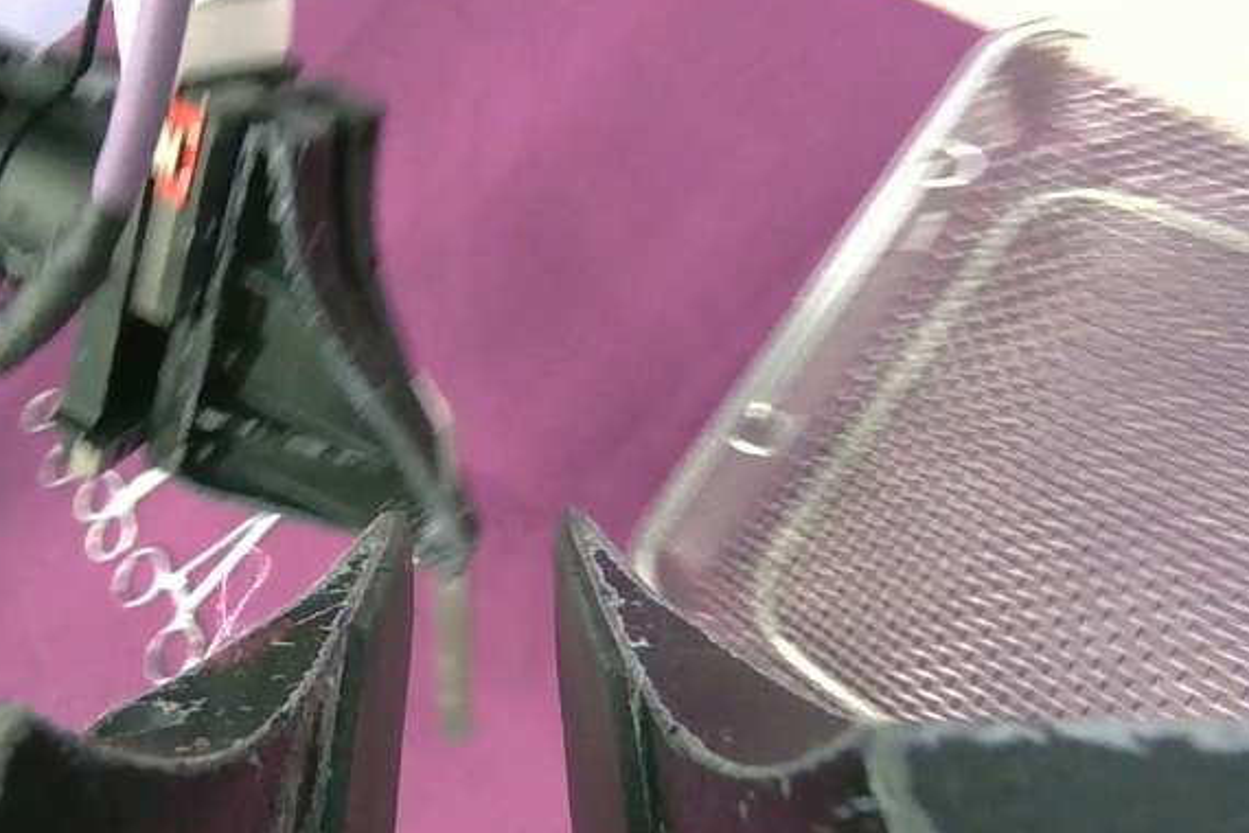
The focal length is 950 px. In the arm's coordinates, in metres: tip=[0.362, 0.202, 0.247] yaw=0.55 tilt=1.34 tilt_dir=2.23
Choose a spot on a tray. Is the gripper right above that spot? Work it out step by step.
Tray: at (1046, 496)
Where the gripper would land: (739, 714)
Gap right in the picture ≈ 0.113 m
Gap up in the picture ≈ 0.066 m
Picture right, in the arm's axes = (cos(yaw), sin(yaw)) = (cos(0.55), sin(0.55)) = (0.853, 0.523)
Picture up, in the arm's axes = (-sin(yaw), cos(yaw)) = (-0.523, 0.853)
Move = gap right × picture right + gap up × picture up = 0.113 × (0.853, 0.523) + 0.066 × (-0.523, 0.853) = (0.062, 0.115) m
New position = tip + move = (0.362, 0.202) + (0.062, 0.115) = (0.424, 0.317) m
Length of the move = √(0.062² + 0.115²) = 0.131 m
Lined up (within 0.02 m)? 0.131 ≥ 0.02, so no
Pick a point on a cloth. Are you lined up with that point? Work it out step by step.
Cloth: at (654, 84)
Where the gripper would land: (739, 714)
Gap right in the picture ≈ -0.010 m
Gap up in the picture ≈ 0.292 m
Picture right, in the arm's axes = (cos(yaw), sin(yaw)) = (cos(0.55), sin(0.55)) = (0.853, 0.523)
Picture up, in the arm's axes = (-sin(yaw), cos(yaw)) = (-0.523, 0.853)
Move = gap right × picture right + gap up × picture up = -0.010 × (0.853, 0.523) + 0.292 × (-0.523, 0.853) = (-0.161, 0.244) m
New position = tip + move = (0.362, 0.202) + (-0.161, 0.244) = (0.201, 0.446) m
Length of the move = √((-0.161)² + 0.244²) = 0.292 m
Lined up (within 0.02 m)? 0.292 ≥ 0.02, so no
